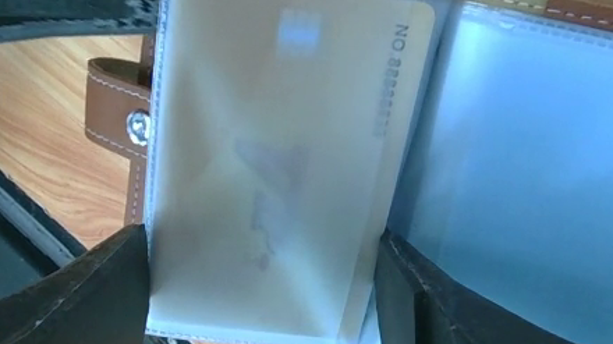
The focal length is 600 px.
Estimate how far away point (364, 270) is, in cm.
14.3
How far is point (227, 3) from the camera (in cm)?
12.4
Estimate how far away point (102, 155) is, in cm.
22.9
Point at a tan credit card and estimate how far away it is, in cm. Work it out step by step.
Pixel: (290, 43)
Opposite edges: (154, 139), (397, 172)
Apparent span = √((397 - 154)² + (172 - 139)²) = 245 px
Real span ≈ 5.5 cm
Depth = focal length · real span / apparent span = 600 · 5.5 / 245 = 13.5 cm
